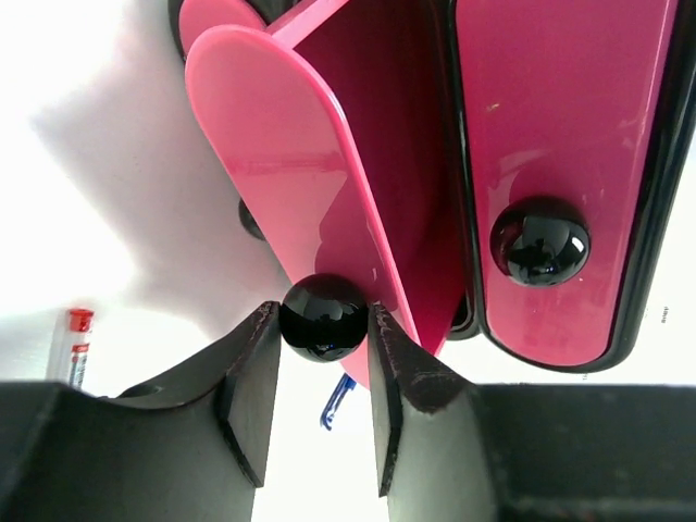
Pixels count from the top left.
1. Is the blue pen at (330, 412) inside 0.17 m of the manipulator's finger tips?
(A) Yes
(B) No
B
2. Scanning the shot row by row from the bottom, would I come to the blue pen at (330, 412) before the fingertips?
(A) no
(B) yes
B
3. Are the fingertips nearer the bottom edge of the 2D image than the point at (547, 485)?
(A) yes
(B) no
B
